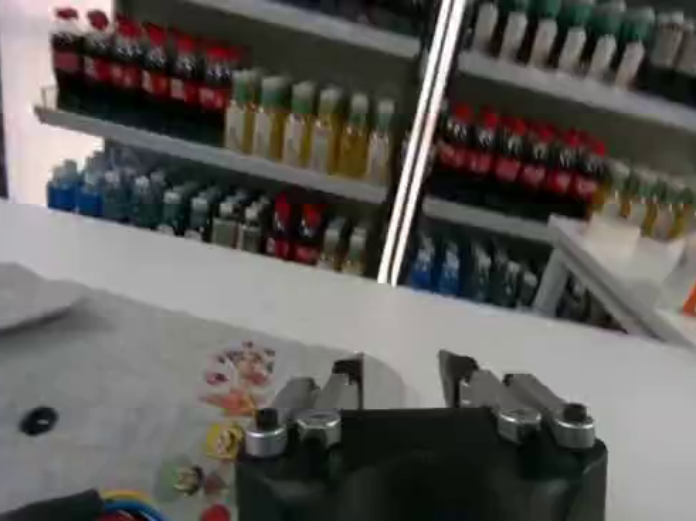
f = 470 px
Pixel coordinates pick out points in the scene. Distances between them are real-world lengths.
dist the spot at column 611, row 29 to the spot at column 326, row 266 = 91 cm
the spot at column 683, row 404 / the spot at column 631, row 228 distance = 62 cm
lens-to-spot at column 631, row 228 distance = 89 cm
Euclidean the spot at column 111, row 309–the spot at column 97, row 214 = 110 cm
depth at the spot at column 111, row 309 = 34 cm
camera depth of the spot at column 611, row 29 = 105 cm
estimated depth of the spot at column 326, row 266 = 127 cm
